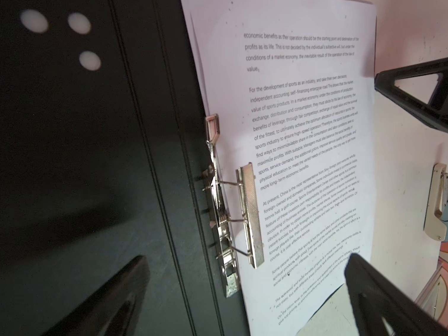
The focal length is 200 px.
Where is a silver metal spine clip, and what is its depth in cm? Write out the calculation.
Pixel: (227, 251)
Endpoints: (211, 206), (257, 201)
Size in the image = √((257 − 211)² + (206 − 201)²) = 46 px
Physical size ≈ 3.3 cm
Depth = focal length × physical size ÷ size in the image = 200 × 3.3 ÷ 46 = 14.3 cm
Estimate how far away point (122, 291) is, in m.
0.076
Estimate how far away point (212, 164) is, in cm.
13.5
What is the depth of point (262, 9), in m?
0.139
